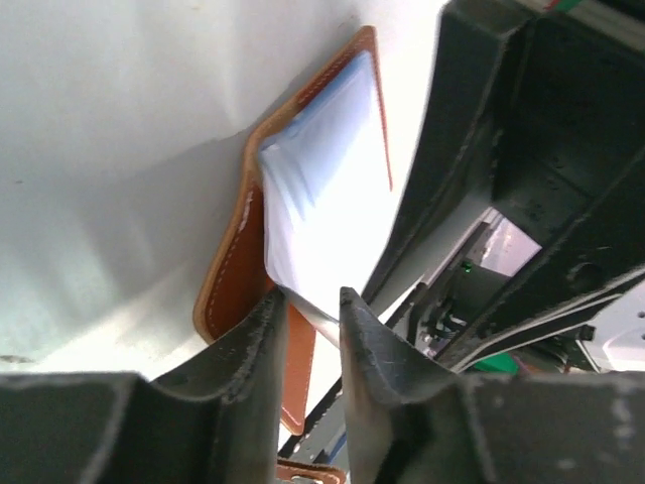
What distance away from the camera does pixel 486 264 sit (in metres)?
0.580

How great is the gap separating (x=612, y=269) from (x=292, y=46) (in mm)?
128

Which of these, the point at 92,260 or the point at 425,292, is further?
the point at 425,292

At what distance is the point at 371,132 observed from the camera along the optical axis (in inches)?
8.36

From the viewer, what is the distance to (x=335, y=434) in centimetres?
33.3

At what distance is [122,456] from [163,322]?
0.428 feet

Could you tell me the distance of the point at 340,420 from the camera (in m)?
0.336

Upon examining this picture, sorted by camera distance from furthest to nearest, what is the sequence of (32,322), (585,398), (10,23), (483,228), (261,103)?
(483,228) > (261,103) > (32,322) > (10,23) > (585,398)

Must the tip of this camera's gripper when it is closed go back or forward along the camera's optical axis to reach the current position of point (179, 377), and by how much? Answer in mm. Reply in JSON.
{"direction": "back", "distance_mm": 76}

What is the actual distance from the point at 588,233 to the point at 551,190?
39mm

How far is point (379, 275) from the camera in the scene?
16.2cm

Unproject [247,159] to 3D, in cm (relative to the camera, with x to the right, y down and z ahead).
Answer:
(-2.7, -3.0, 15.6)

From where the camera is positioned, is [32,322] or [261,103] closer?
[32,322]

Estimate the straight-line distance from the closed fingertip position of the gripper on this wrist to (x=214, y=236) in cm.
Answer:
4.3

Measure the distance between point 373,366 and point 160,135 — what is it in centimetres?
9.3

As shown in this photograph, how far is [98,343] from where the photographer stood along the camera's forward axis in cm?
13.3

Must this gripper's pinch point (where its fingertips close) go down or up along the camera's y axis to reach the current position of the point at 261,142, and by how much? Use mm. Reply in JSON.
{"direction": "up", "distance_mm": 55}

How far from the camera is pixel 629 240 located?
0.102 meters

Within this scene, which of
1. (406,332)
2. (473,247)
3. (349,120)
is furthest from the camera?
(473,247)

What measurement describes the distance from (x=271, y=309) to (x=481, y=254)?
1.588 ft

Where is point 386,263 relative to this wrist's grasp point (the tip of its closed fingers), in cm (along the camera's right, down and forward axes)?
(2.7, -1.0, 1.0)

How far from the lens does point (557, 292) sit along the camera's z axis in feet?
0.397

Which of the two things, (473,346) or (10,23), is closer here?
(10,23)

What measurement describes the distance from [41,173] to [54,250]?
2.1cm

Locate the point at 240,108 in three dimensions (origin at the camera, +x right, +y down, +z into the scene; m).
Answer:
(-0.029, -0.047, 0.151)

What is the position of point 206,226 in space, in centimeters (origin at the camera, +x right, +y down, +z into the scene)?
(-4.2, -0.6, 15.6)

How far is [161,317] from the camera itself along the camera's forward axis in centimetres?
15.2
